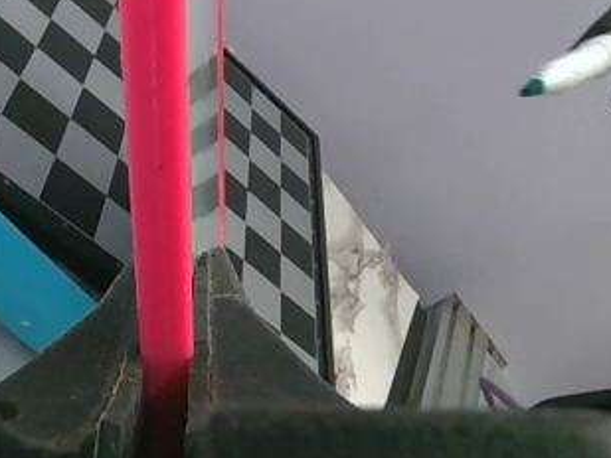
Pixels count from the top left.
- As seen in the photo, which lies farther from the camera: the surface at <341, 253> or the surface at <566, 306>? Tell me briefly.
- That's the surface at <566, 306>.
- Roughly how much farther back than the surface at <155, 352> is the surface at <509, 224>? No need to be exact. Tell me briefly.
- 68 centimeters more distance.
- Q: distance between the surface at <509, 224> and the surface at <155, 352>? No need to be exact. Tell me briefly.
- Looks like 71 centimeters.
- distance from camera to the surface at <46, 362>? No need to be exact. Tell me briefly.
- It's roughly 9 centimeters from the lens.
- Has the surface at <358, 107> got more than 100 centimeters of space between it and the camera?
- no
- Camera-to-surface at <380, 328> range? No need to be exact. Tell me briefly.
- 66 centimeters from the camera.
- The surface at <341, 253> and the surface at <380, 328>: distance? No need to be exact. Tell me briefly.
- About 7 centimeters.
